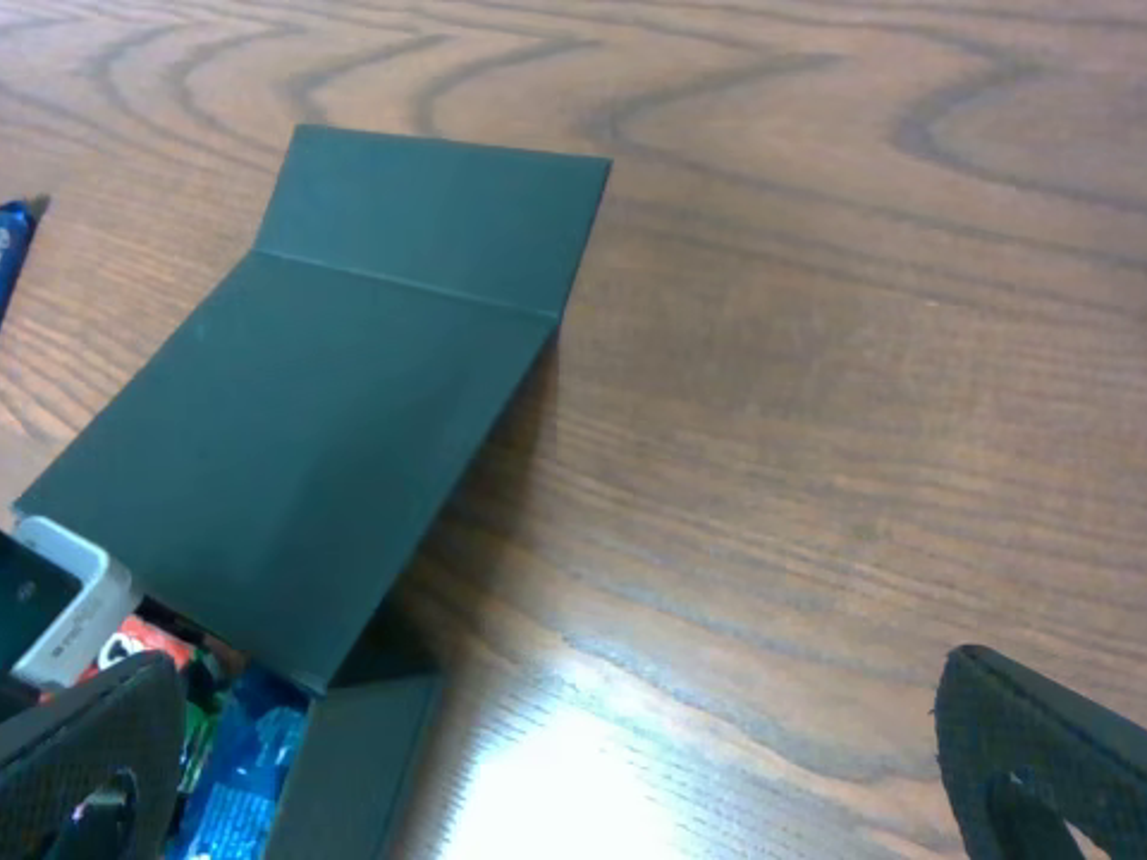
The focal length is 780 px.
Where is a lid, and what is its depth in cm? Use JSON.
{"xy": [261, 469], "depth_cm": 33.9}
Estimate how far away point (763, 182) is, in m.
0.324
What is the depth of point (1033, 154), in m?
0.284
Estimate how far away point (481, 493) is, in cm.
35.1
